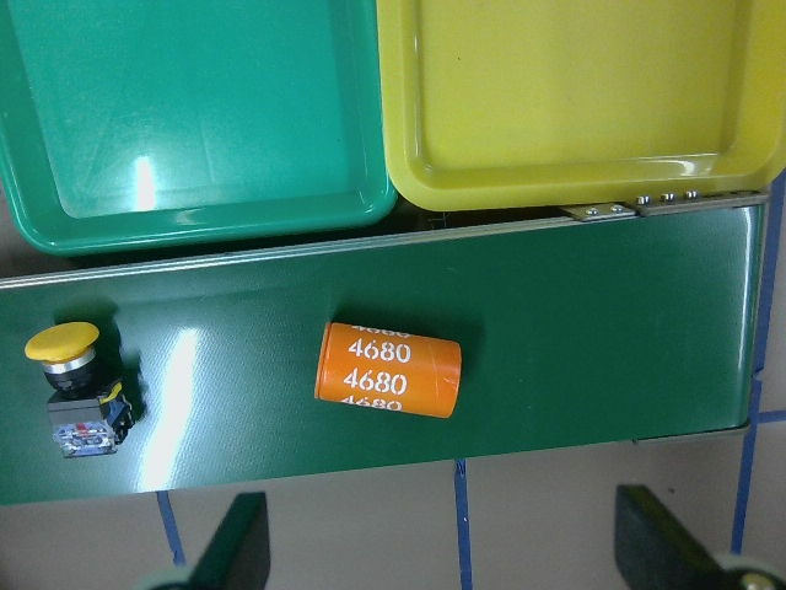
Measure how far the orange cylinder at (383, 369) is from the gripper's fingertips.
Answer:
~6.6 inches
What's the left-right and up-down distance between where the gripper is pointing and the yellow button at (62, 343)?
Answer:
Left 8.0 inches and up 0.4 inches
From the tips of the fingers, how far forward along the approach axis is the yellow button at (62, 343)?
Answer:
~6.6 inches
